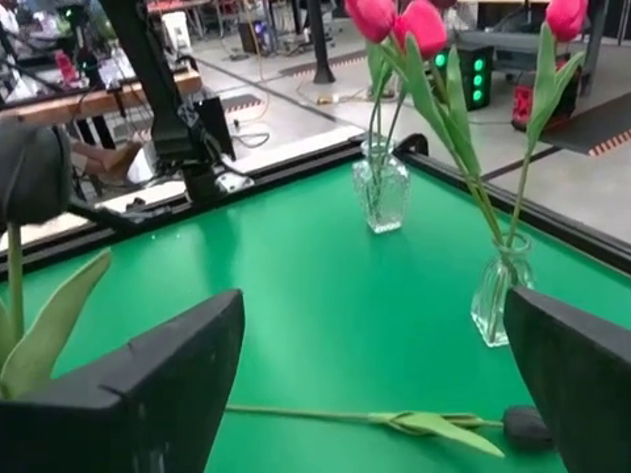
Compare the depth of the spot at x=610, y=360 and the spot at x=468, y=289. Which is farther? Use a full sentence. As for the spot at x=610, y=360 and the spot at x=468, y=289, the farther away is the spot at x=468, y=289.
For this image, determine the depth of the spot at x=247, y=329. A rough figure will do. Use a full sentence. Looking through the camera, the spot at x=247, y=329 is about 519 millimeters away.
Work out how far the spot at x=388, y=227 is from the camera's viewpoint. A rough figure will do. Use a full sentence. The photo places the spot at x=388, y=227 at a depth of 647 millimeters.
Relative to the camera, is the spot at x=32, y=150 farther off than the spot at x=515, y=133? Reply YES or NO. NO.
